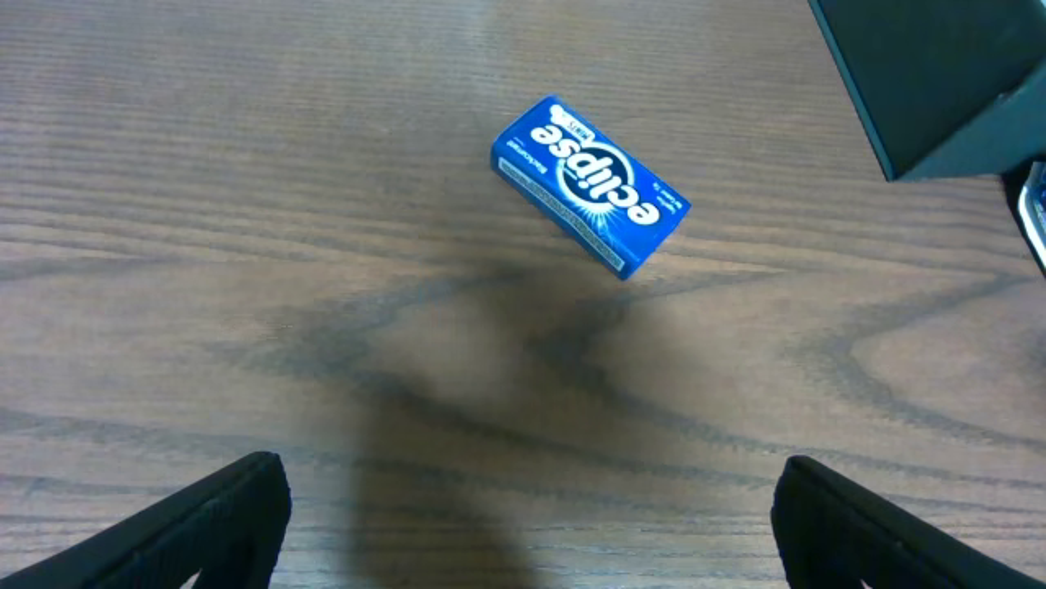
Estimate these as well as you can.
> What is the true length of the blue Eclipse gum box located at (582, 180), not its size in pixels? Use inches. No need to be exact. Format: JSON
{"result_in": 3}
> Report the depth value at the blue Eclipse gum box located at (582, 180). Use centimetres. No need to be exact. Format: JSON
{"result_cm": 21}
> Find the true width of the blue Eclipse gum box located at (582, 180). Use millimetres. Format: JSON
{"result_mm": 39}
